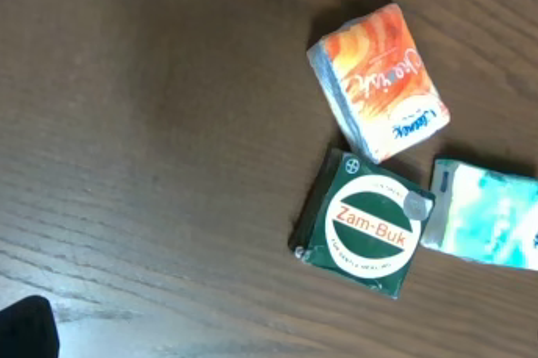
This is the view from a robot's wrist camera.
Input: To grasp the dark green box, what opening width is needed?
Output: 66 mm.
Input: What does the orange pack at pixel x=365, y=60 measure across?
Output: 54 mm.
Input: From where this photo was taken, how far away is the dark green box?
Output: 273 mm.
